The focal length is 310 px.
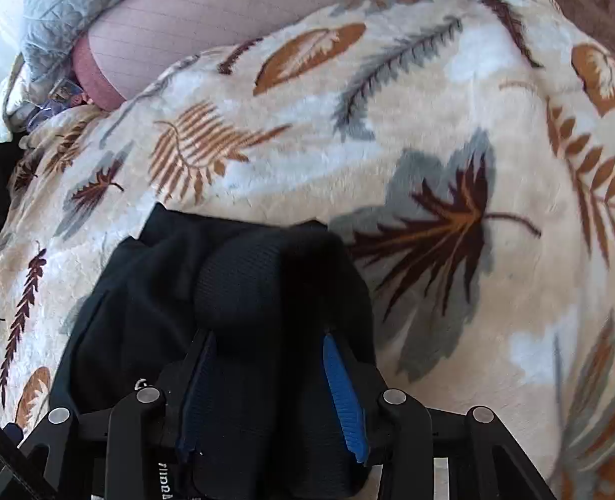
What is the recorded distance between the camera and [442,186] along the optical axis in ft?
0.609

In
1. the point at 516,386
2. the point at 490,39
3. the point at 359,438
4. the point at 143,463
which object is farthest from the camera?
the point at 490,39

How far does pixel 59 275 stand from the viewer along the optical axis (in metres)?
0.271

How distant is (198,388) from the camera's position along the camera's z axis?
0.081m

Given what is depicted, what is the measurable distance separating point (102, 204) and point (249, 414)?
12.37 inches

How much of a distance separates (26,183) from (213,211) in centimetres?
57.6

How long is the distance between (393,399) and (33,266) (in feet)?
1.515

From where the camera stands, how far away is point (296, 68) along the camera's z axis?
0.297 meters

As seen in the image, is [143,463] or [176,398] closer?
[143,463]

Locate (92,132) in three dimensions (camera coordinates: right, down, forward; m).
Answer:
(-0.394, -0.227, 0.444)

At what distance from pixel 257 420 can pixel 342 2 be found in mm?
523

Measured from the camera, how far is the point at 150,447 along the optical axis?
0.179 ft

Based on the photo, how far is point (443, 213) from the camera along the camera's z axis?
0.178 metres

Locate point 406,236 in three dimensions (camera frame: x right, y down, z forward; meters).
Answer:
(0.060, -0.008, 0.181)

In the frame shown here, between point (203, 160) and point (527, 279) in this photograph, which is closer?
point (527, 279)

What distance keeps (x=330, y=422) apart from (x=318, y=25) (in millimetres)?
446

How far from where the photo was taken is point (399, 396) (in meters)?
0.077

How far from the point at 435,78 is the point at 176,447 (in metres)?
0.298

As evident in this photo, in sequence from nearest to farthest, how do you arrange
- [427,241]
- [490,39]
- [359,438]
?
[359,438] → [427,241] → [490,39]

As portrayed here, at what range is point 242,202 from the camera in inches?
8.91

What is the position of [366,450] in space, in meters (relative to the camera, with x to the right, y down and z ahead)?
(0.016, 0.049, 0.064)

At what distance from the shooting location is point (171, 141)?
0.304 meters

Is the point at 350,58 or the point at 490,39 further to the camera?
the point at 350,58
